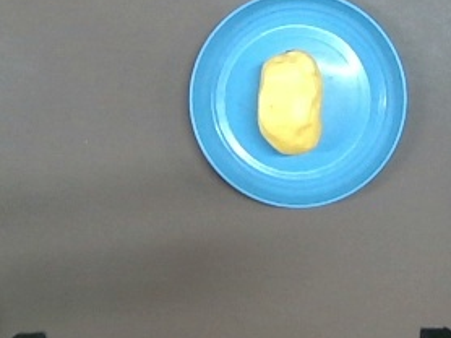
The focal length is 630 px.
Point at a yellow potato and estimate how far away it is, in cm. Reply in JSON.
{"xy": [292, 80], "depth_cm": 54.3}
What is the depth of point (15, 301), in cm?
60.0
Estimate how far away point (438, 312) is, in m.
0.589
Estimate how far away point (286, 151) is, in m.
0.560
